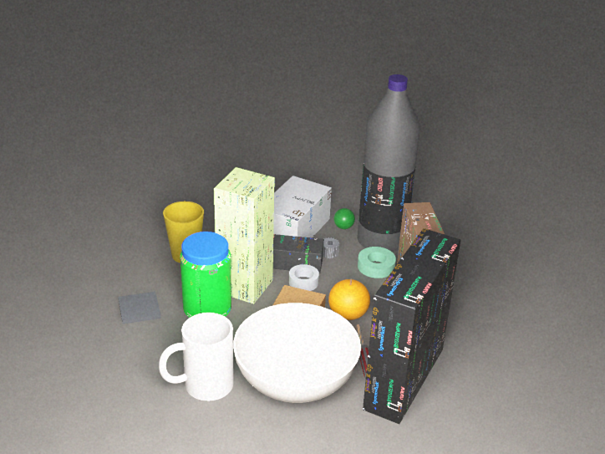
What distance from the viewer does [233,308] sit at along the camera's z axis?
1409 mm

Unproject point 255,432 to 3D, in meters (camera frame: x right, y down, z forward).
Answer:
(-0.064, 0.278, 1.198)

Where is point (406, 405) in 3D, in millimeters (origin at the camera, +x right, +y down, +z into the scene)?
(144, 247, 1223)

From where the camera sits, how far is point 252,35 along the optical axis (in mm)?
2321

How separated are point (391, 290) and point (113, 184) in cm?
76.3

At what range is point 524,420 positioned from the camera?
1232mm

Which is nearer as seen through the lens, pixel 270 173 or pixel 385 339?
pixel 385 339

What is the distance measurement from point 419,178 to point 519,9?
1021 millimetres

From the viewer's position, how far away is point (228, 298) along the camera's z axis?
1375 millimetres

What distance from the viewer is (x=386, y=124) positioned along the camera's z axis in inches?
55.73

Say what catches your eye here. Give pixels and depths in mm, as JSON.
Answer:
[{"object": "cup", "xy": [182, 224], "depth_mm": 1445}, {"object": "box", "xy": [301, 207], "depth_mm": 1531}, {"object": "bowl", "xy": [297, 351], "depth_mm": 1322}]

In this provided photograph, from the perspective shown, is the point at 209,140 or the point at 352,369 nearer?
the point at 352,369

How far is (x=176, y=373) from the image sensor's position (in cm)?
128.6

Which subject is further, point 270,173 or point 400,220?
point 270,173

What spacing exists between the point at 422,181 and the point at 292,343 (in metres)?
0.556

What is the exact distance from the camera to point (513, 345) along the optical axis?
53.50 inches

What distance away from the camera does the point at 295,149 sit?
1.837 m

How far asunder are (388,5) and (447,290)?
1.476 m
